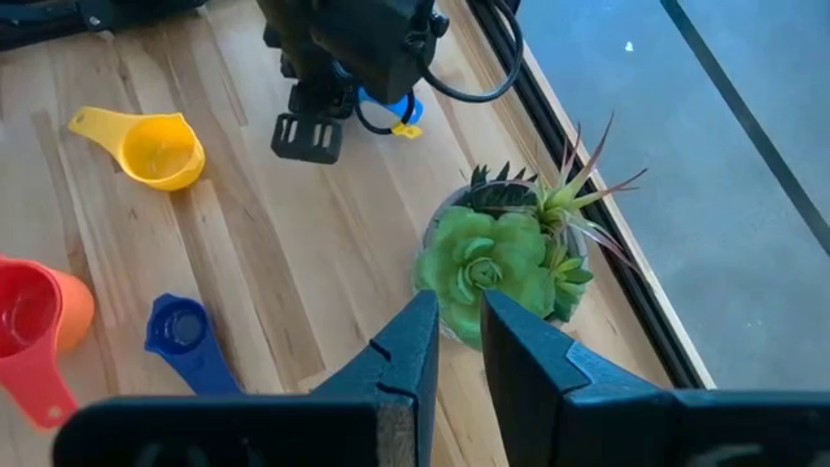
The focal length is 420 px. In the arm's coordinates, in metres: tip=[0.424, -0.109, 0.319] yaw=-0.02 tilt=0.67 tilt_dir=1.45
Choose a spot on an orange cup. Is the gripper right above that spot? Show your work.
Orange cup: pixel (47, 305)
Going straight down, the gripper lands at: (407, 352)
Offset right in the picture ≈ -0.329 m
Offset up in the picture ≈ 0.037 m
Picture right, in the arm's axes = (cos(yaw), sin(yaw)) = (cos(-0.02), sin(-0.02)) = (1.000, -0.020)
Picture up, in the arm's axes = (-sin(yaw), cos(yaw)) = (0.020, 1.000)
Move = offset right · picture right + offset up · picture up = -0.329 · (1.000, -0.020) + 0.037 · (0.020, 1.000) = (-0.328, 0.044) m
New position = tip + move = (0.424, -0.109) + (-0.328, 0.044) = (0.096, -0.065) m
Distance to move = √((-0.328)² + 0.044²) = 0.331 m
Lined up (within 0.02 m)? 0.331 ≥ 0.02, so no
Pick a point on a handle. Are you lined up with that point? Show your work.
Handle: pixel (33, 383)
Going straight down, the gripper lands at: (407, 352)
Offset right in the picture ≈ -0.300 m
Offset up in the picture ≈ -0.028 m
Picture right, in the arm's axes = (cos(yaw), sin(yaw)) = (cos(-0.02), sin(-0.02)) = (1.000, -0.020)
Picture up, in the arm's axes = (-sin(yaw), cos(yaw)) = (0.020, 1.000)
Move = offset right · picture right + offset up · picture up = -0.300 · (1.000, -0.020) + (-0.028) · (0.020, 1.000) = (-0.301, -0.022) m
New position = tip + move = (0.424, -0.109) + (-0.301, -0.022) = (0.123, -0.131) m
Distance to move = √((-0.301)² + (-0.022)²) = 0.302 m
Lined up (within 0.02 m)? 0.302 ≥ 0.02, so no
